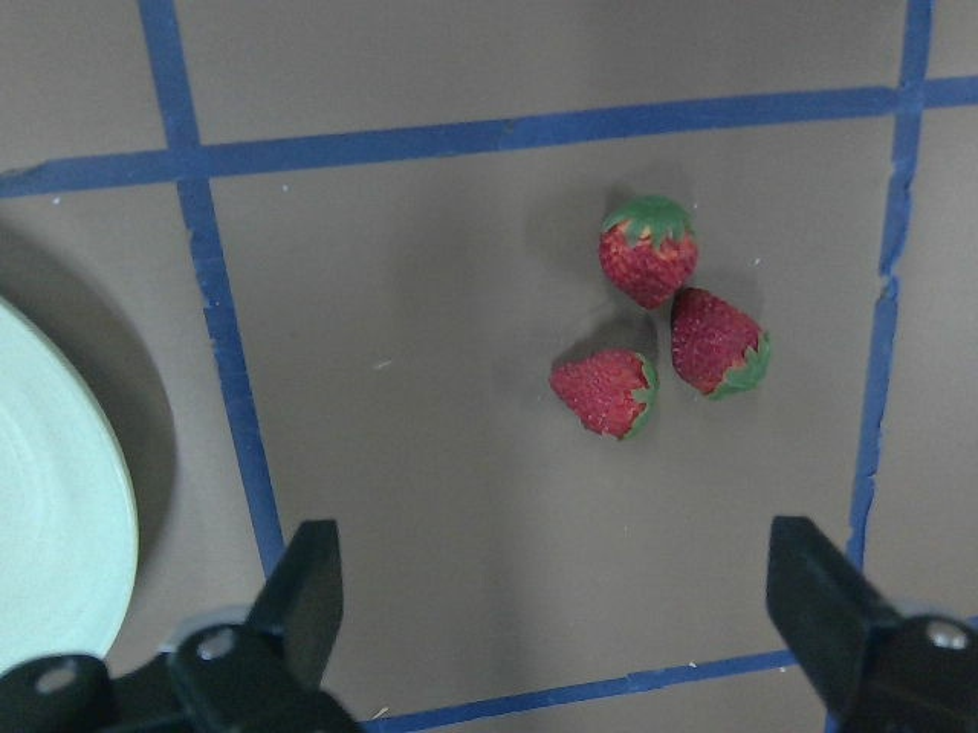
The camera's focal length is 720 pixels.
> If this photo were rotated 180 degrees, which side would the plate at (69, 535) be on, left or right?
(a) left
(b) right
b
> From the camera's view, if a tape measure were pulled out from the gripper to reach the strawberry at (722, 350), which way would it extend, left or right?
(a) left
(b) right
b
